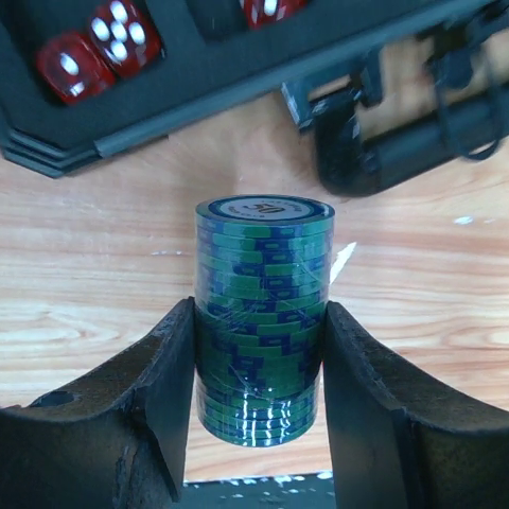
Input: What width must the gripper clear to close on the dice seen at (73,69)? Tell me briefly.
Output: Width-wise, the dice seen at (73,69) comes in at 0.018 m.
